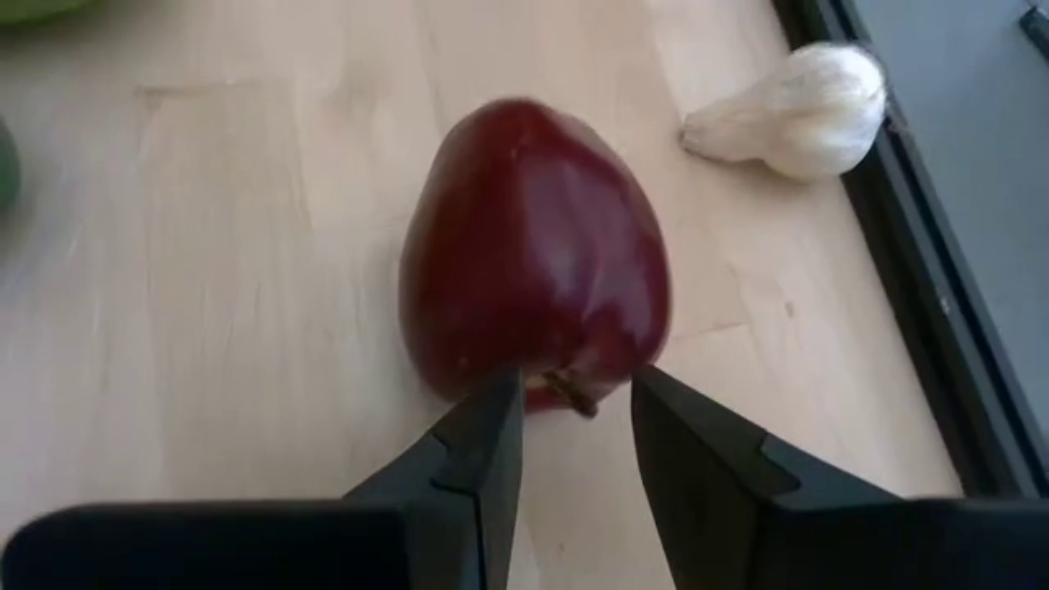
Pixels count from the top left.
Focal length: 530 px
Is the dark apple's width bigger than 10 centimetres?
1: Yes 2: No
2

distance camera the dark apple
1: 11.3 centimetres 2: 17.2 centimetres 3: 7.5 centimetres
1

